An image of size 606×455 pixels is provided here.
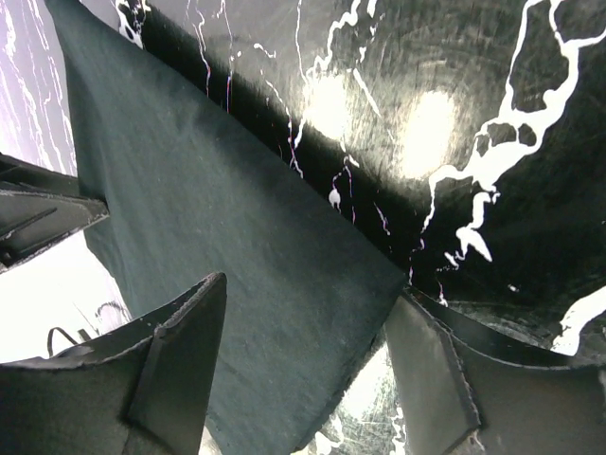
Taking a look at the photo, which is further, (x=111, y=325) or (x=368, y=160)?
(x=111, y=325)

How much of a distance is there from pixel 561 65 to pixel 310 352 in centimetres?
15.9

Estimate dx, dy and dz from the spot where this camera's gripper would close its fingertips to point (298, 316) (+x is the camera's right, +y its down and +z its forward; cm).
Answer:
(-0.2, 2.4, 4.1)

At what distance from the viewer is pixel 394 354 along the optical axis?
0.421 feet

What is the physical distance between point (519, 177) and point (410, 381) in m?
0.067

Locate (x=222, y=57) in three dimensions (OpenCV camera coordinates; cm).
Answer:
(-3.9, -8.1, 17.1)

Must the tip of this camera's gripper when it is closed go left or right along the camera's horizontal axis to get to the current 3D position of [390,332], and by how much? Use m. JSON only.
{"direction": "right", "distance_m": 0.032}

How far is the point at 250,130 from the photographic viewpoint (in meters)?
0.177

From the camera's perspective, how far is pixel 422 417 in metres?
0.098

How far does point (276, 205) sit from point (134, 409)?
0.375 feet

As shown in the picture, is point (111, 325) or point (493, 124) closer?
point (493, 124)

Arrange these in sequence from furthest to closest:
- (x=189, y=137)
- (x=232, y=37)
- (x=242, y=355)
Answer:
(x=242, y=355), (x=189, y=137), (x=232, y=37)

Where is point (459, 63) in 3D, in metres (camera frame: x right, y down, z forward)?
(0.044, -0.048, 0.105)

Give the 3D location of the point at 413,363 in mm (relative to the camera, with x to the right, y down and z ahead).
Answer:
(31, 38, 106)

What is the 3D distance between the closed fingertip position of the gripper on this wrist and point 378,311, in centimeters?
3.3

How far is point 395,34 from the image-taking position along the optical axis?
0.115 m

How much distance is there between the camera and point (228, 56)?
0.168 m

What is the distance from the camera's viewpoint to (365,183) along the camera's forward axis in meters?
0.142

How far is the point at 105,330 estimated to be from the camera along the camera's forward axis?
1.820ft

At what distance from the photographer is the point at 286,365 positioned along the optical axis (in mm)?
214

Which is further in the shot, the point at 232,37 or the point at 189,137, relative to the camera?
the point at 189,137

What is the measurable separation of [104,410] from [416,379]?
7.8 cm

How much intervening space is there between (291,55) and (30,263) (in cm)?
85.7

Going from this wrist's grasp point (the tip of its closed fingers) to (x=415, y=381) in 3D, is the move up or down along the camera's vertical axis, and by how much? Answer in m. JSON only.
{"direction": "down", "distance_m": 0.023}

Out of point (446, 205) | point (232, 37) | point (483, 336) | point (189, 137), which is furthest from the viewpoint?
point (189, 137)

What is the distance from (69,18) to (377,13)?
193 millimetres

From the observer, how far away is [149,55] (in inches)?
7.81
